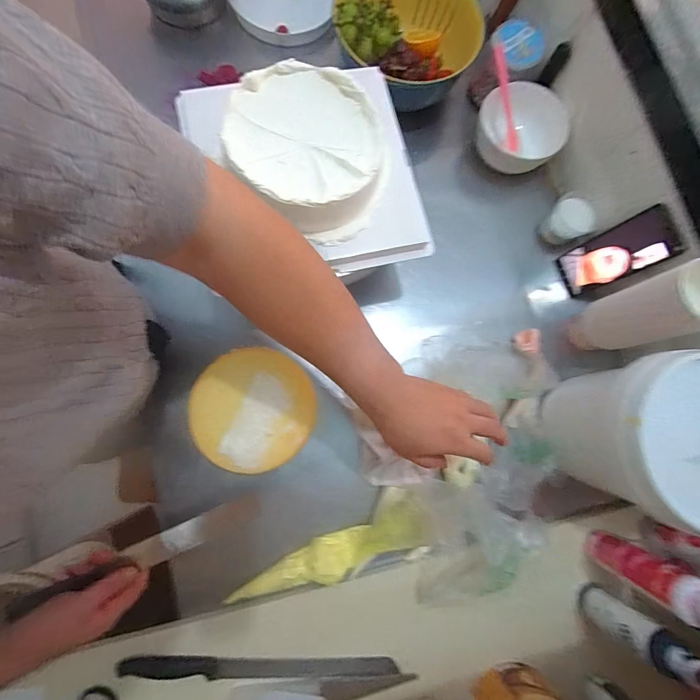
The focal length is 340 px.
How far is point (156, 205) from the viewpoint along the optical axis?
0.646 feet

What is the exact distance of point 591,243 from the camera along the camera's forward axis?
0.555m

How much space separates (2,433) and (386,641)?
20.41 inches

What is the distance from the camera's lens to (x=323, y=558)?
46.9cm

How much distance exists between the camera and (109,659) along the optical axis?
1.448 feet

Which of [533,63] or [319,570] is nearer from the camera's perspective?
[319,570]

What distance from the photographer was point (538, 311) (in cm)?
62.7

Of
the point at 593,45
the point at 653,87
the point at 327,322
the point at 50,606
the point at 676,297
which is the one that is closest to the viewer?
the point at 327,322

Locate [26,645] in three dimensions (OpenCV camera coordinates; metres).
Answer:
(-0.324, 0.296, 0.340)

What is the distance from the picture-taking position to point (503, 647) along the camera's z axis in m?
0.487

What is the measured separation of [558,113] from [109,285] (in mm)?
740

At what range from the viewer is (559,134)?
1.961ft

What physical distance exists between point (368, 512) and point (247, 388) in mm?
261

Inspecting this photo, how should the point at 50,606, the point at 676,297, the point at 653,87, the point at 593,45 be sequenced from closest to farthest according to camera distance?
1. the point at 50,606
2. the point at 676,297
3. the point at 653,87
4. the point at 593,45

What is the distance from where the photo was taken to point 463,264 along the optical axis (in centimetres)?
62.0

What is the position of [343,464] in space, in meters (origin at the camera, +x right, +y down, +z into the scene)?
(-0.009, 0.179, 0.529)

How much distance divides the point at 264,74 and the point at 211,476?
0.549m

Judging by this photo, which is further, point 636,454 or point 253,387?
point 253,387

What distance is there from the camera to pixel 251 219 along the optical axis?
23.5 centimetres

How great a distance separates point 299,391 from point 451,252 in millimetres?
374

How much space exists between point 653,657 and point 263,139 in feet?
2.462

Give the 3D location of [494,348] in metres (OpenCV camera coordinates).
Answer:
(0.235, -0.002, 0.553)

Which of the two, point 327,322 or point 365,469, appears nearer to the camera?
point 327,322
